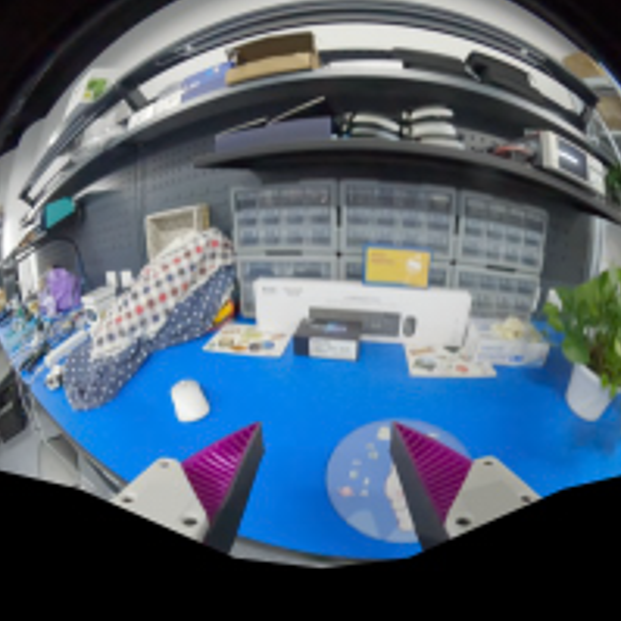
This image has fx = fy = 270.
Input: whether the mouse located at (188, 400) is farther from the viewer than point (503, 351)
Output: no
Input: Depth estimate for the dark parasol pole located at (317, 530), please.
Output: No dark parasol pole in view, so I can't say.
Input: Locate a patterned cloth and estimate the distance from the camera (cm).
Output: (145, 304), 59.0 cm
Input: Point to a blue table.
Output: (285, 394)
